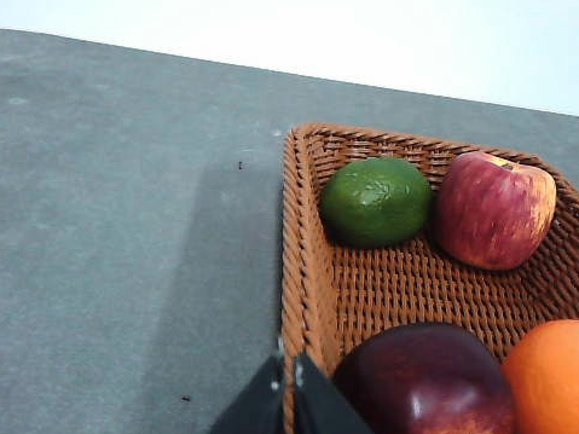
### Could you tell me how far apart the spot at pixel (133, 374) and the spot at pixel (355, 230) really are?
15.4cm

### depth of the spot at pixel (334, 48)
70.9cm

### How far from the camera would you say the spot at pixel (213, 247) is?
36.2cm

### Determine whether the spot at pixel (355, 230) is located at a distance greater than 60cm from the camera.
no

